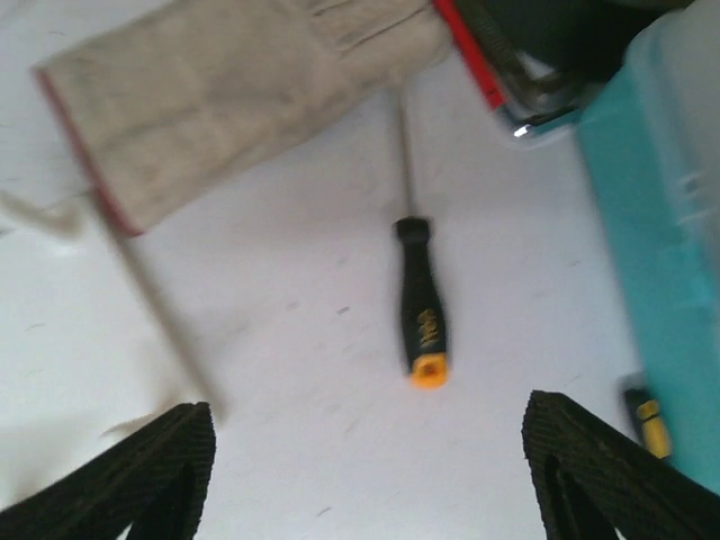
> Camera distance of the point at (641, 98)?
around 227mm
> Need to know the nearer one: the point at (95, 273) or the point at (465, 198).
the point at (95, 273)
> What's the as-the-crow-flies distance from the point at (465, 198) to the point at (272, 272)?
around 132mm
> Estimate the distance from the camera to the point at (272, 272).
around 266mm
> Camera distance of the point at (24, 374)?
around 231mm
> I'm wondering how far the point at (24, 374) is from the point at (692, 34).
around 382mm
